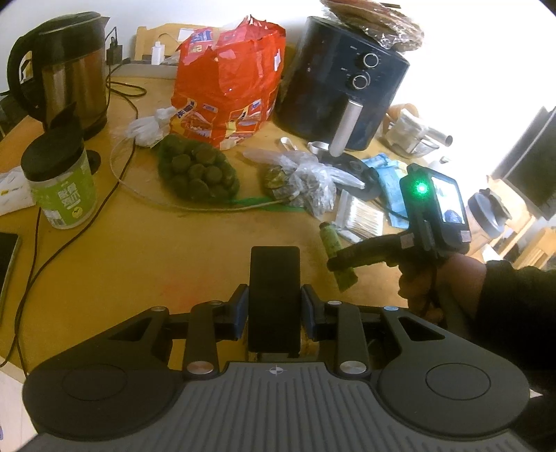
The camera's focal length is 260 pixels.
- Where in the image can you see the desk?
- [138, 250]
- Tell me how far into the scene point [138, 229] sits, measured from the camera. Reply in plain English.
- 32.8 cm or so.
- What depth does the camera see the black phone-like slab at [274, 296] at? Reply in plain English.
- 13.4 cm, roughly.
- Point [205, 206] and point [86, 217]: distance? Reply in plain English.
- roughly 18.8 cm
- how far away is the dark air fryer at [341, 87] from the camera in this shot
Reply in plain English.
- It's roughly 45.8 cm from the lens.
